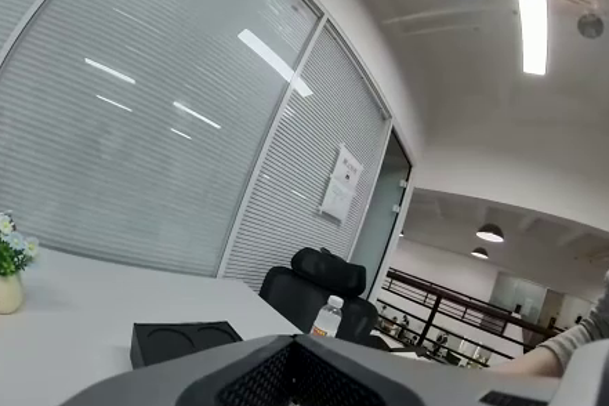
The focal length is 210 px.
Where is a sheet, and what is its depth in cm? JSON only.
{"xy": [336, 185], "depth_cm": 140.5}
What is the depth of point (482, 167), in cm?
196.2
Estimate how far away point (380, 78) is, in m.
1.485
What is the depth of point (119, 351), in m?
0.300
